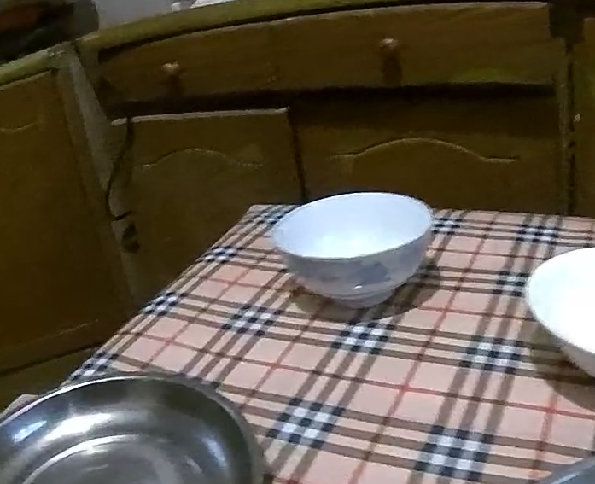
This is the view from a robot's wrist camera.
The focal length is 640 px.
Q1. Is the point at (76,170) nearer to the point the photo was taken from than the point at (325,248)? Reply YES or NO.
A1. NO

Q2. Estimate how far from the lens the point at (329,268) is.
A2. 471 mm

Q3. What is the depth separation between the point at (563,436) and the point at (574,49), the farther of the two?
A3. 325 mm

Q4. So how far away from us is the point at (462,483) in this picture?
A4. 330 mm

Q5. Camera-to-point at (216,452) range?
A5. 370 mm

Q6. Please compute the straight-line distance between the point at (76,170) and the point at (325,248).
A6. 698 mm

